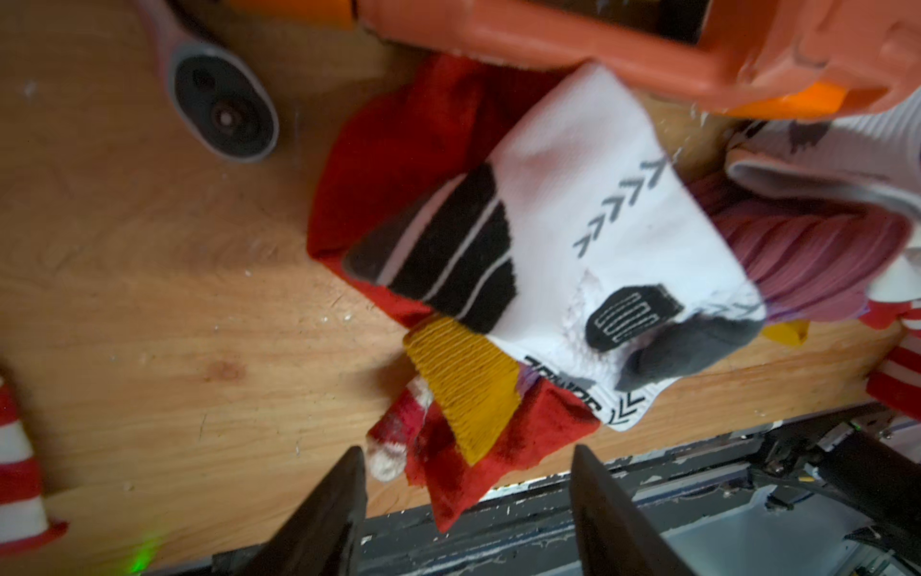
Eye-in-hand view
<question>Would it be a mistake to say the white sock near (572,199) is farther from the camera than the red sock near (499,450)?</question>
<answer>Yes</answer>
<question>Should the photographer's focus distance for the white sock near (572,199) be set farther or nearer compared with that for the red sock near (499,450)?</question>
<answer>Nearer</answer>
